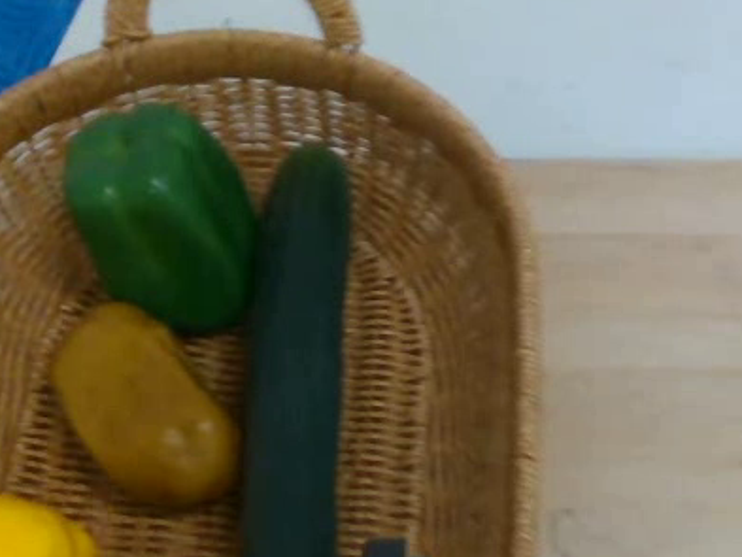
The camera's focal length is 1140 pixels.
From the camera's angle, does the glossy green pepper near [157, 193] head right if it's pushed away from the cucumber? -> No.
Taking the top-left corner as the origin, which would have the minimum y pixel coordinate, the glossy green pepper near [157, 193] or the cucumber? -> The glossy green pepper.
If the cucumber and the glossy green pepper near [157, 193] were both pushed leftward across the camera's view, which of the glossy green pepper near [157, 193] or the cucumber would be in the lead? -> The glossy green pepper.
